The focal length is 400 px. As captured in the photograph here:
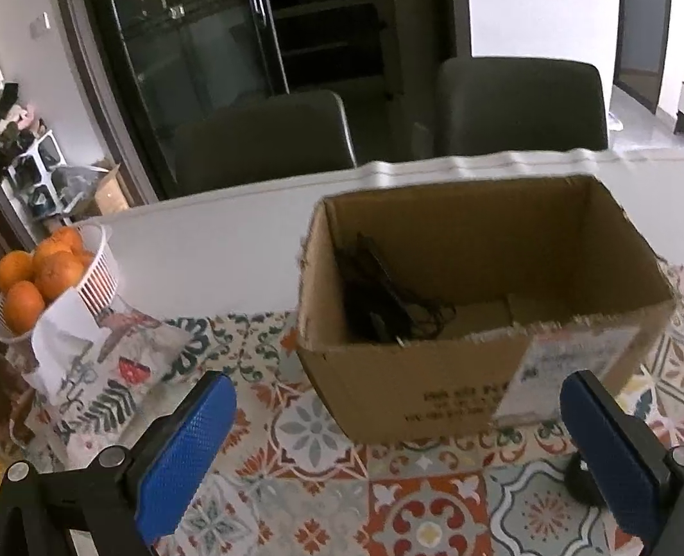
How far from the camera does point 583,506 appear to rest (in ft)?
0.755

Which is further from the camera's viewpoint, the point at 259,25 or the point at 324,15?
the point at 324,15

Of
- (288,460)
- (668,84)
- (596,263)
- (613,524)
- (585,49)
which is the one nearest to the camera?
(613,524)

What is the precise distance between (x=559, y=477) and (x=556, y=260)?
203mm

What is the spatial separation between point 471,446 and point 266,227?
0.415 meters

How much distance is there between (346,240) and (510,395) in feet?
0.607

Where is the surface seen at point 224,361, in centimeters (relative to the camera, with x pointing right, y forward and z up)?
(-13.1, 41.7, -9.1)

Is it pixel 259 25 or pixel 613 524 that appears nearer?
pixel 613 524

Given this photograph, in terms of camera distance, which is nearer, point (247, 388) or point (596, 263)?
point (596, 263)

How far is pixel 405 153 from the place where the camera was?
1.747 m

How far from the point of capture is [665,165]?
502mm

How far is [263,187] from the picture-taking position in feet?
2.184

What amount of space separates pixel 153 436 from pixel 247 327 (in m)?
0.371

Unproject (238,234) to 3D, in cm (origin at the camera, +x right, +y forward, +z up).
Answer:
(-15.7, 57.9, 6.4)

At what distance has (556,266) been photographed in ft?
1.132

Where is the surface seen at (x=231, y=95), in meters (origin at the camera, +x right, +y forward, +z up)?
(-0.483, 1.490, 0.752)

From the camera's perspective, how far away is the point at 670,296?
0.589 feet

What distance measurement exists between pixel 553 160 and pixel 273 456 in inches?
23.38

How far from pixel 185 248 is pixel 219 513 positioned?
407 millimetres

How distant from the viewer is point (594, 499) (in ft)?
0.747

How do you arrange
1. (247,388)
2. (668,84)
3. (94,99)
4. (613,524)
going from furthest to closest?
(668,84) > (94,99) > (247,388) > (613,524)

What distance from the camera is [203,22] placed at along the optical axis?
1.249 metres

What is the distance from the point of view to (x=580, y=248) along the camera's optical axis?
0.321 m
